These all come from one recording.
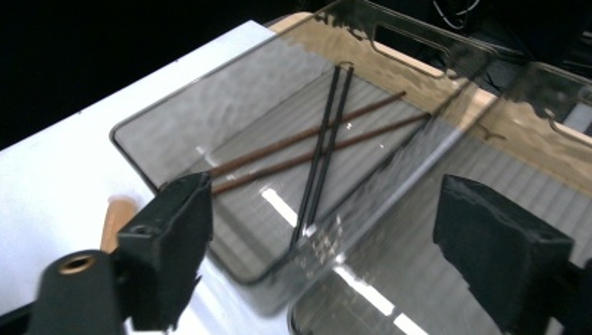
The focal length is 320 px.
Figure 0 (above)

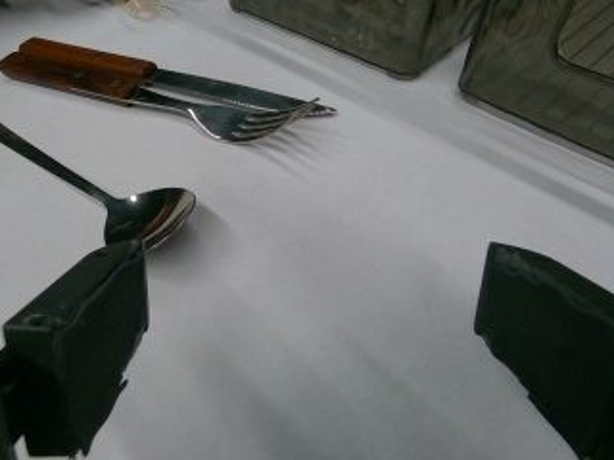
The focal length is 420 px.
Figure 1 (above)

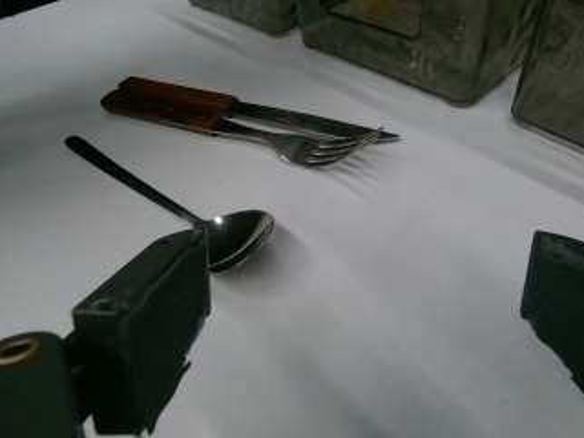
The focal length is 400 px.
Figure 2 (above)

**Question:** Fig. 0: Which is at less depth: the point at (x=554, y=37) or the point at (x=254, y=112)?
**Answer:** The point at (x=254, y=112).

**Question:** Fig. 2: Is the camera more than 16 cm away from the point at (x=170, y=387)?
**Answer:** No.

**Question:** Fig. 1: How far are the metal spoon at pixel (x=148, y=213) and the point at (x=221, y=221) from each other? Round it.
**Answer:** 3 cm.

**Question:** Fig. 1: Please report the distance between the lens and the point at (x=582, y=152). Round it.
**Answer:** 19 cm.

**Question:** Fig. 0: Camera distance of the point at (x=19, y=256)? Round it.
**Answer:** 25 cm.

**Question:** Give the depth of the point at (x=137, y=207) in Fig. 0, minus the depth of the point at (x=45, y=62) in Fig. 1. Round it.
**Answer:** 4 cm.

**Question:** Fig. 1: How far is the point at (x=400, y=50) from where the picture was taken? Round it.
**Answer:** 21 cm.

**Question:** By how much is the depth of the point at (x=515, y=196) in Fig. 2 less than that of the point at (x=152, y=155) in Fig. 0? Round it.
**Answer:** 8 cm.

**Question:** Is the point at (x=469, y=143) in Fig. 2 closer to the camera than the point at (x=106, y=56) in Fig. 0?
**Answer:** Yes.

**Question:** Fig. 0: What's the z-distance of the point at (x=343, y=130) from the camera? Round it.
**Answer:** 31 cm.

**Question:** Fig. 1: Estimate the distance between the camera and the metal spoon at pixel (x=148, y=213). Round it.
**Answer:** 16 cm.

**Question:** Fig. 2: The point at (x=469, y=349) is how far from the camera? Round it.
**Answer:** 13 cm.

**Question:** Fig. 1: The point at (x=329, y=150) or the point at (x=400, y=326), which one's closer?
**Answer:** The point at (x=400, y=326).

